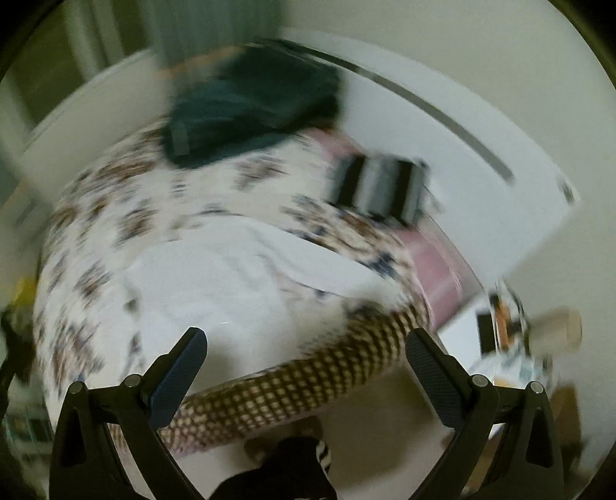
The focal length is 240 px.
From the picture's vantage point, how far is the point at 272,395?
1.676ft

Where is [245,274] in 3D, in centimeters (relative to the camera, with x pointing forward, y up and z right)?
(66.9, -3.9, -17.9)

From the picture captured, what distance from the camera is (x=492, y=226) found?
0.553m

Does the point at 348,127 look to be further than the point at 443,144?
Yes

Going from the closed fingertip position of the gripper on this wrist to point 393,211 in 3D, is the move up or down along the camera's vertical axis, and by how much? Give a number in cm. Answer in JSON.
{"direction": "up", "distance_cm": 19.3}

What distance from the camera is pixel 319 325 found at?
0.606 metres

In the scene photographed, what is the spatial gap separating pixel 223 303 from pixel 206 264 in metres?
0.146

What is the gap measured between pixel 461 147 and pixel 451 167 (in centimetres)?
7.7

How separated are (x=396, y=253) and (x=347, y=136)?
66.6 centimetres

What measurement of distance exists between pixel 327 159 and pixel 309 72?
407 millimetres

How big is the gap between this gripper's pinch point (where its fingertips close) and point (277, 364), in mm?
485

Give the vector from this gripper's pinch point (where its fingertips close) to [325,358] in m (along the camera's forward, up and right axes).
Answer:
(0.429, -0.210, 0.044)

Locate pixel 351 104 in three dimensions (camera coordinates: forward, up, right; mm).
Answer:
(899, 716, 203)

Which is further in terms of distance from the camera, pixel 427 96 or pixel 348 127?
pixel 348 127

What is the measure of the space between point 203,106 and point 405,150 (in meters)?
0.852

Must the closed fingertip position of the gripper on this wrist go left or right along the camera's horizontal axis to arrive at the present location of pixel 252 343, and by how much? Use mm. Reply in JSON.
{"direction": "left", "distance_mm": 143}

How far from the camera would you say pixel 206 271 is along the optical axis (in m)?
0.673

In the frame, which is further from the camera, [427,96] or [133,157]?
[133,157]

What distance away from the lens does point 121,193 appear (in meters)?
0.835

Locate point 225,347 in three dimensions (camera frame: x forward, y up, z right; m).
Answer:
(0.568, -0.229, -0.216)

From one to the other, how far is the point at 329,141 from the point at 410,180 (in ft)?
1.518

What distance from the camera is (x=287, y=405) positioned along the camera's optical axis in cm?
51.0

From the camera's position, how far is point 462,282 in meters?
0.665

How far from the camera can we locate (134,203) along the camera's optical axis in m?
0.808

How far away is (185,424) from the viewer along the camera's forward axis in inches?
17.69
